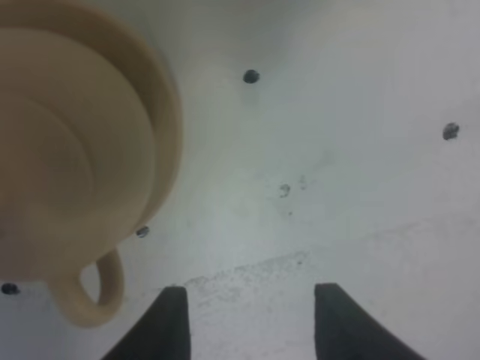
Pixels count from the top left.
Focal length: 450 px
The lateral offset of the brown teapot at column 68, row 150 from the gripper fingertips is 0.056 m to the left.
Measured along the approach axis, the fingertips are short of the brown teapot at column 68, row 150 by 0.030 m.
In the wrist camera image, pointing straight at the brown teapot at column 68, row 150 requires the gripper to move up.
